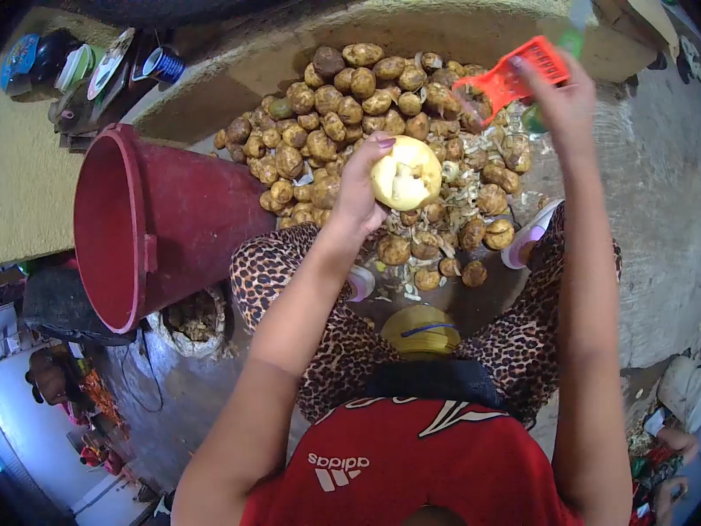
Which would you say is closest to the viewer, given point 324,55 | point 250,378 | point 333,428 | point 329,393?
point 333,428

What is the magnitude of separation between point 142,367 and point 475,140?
190.5 cm

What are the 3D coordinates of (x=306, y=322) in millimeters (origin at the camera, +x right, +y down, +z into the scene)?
(-51, 69, 305)

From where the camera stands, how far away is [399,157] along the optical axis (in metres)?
0.237

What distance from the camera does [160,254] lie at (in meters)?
0.382

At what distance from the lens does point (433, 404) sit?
0.253 metres

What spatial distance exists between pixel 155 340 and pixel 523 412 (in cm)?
150.5

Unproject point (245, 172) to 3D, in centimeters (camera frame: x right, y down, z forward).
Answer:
(-29.9, -25.5, 69.8)

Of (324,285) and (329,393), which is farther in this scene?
(329,393)

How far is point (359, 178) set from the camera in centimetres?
25.8

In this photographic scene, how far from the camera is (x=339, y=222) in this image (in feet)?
0.938

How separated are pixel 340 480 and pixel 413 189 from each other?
0.270 metres

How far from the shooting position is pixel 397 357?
0.446 metres

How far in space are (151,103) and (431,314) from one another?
38.92 inches

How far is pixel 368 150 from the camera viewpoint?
0.795 ft

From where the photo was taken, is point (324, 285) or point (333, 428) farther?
point (324, 285)

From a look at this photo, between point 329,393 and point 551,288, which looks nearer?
point 551,288

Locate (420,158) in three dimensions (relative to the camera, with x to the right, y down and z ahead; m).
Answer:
(0.066, -0.099, 0.236)

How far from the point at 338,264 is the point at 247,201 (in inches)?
18.68

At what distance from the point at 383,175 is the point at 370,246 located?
20.73 inches

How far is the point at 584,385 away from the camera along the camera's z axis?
0.558 feet

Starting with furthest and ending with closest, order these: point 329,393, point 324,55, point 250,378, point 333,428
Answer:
point 324,55 → point 329,393 → point 250,378 → point 333,428

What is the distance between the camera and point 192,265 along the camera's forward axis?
19.69 inches
